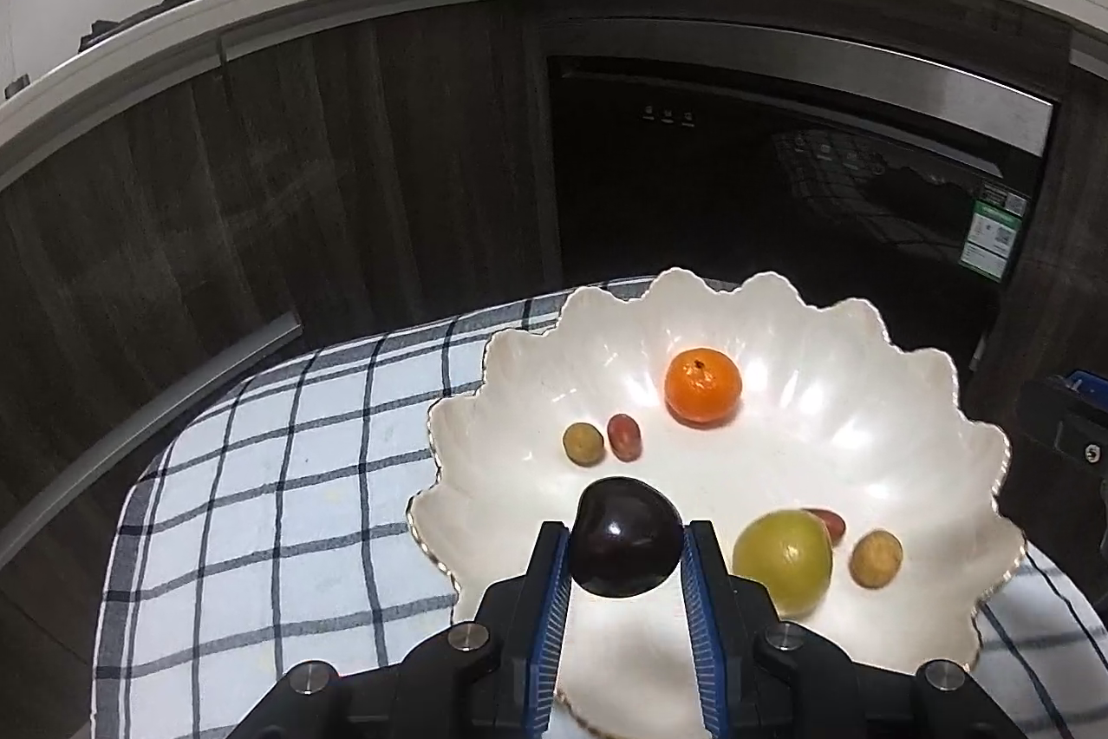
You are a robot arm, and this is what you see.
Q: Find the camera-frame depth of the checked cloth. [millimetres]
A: Looks like 257 mm.
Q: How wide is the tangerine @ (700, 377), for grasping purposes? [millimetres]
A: Around 46 mm across.
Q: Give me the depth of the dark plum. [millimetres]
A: About 112 mm.
